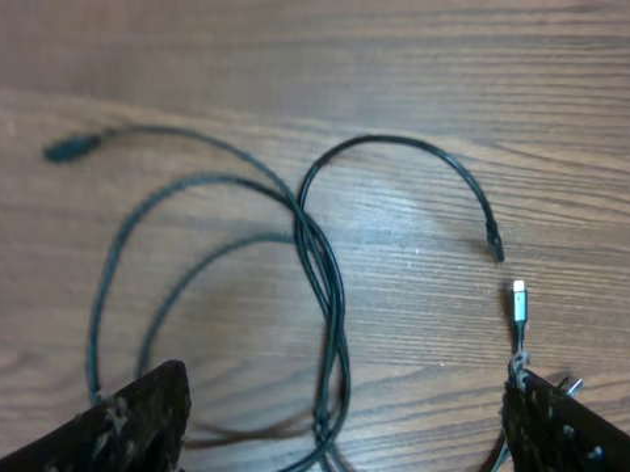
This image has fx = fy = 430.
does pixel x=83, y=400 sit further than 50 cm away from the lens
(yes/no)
No.
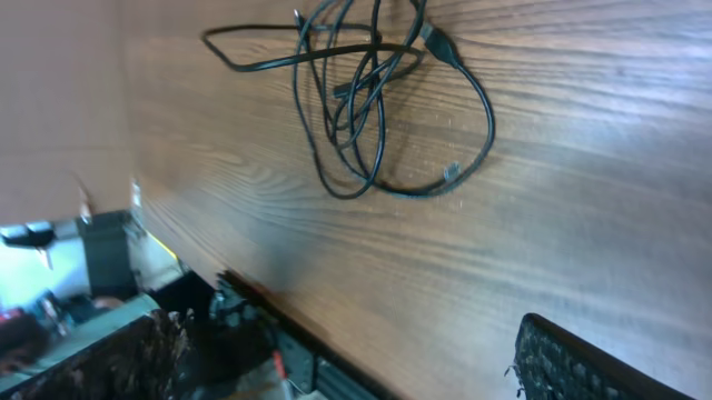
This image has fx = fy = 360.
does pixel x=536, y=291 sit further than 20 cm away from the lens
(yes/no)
Yes.
